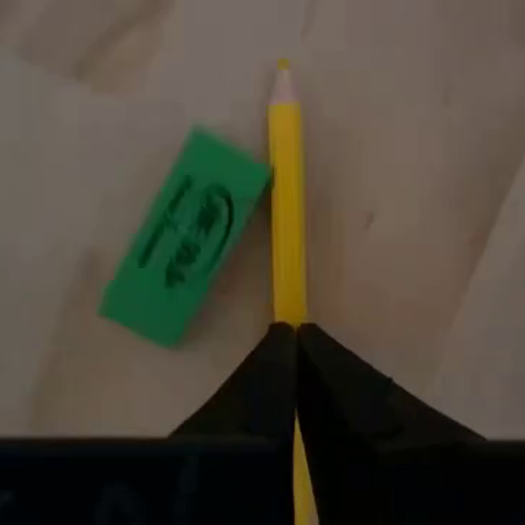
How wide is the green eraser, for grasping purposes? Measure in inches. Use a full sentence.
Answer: The real-world width of the green eraser is close to 0.8 inches.
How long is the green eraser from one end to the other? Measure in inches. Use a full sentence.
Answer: Judging from the image, the green eraser is about 1.9 inches long.
